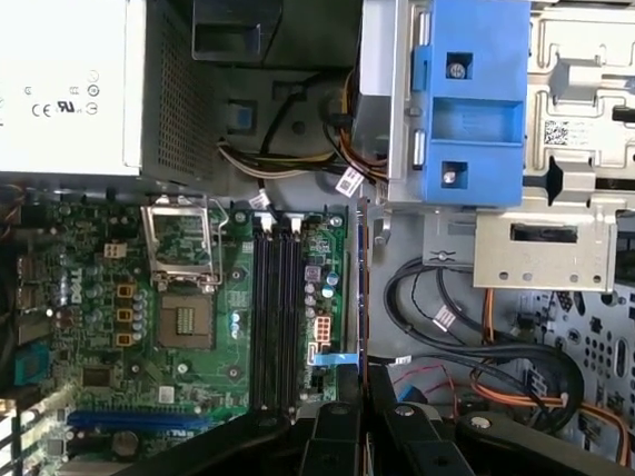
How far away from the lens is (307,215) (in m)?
0.33

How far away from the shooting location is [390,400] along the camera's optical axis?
0.12m

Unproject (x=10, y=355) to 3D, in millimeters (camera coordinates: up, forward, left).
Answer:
(-76, 287, 198)

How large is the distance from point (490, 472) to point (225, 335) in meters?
0.26

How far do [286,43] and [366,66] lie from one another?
11.0 centimetres

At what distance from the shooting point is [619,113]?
0.18 meters

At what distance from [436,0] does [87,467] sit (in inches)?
15.05

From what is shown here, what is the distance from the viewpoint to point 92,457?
33.7 centimetres

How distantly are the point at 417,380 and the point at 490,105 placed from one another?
0.23 metres

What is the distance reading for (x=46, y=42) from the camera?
0.19 metres

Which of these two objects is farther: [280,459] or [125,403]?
[125,403]

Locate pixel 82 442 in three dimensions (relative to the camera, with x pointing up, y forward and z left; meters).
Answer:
(-0.156, 0.337, 0.179)

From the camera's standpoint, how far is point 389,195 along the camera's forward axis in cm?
18.4

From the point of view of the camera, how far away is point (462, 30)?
0.17 meters

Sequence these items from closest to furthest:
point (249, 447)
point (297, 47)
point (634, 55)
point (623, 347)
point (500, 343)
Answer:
1. point (249, 447)
2. point (634, 55)
3. point (623, 347)
4. point (297, 47)
5. point (500, 343)

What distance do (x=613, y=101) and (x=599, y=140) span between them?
0.02 metres

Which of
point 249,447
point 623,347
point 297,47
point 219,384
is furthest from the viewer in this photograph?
point 219,384

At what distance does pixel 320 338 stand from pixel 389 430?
0.729 ft

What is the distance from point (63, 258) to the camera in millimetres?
336

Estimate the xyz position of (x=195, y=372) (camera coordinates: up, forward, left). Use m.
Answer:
(-0.102, 0.336, 0.093)

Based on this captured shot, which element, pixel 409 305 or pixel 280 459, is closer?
pixel 280 459

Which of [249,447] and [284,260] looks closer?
[249,447]

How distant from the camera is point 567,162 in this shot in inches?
7.07
